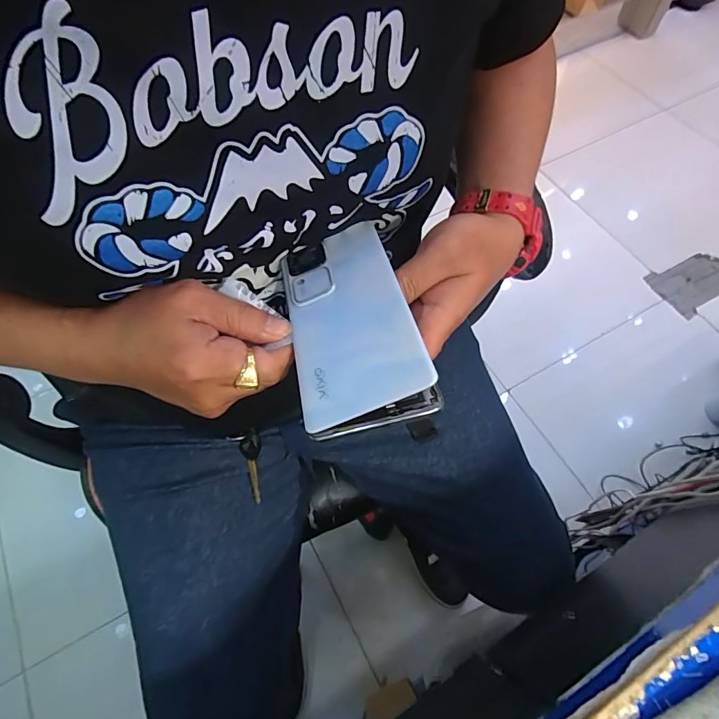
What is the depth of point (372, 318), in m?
0.270
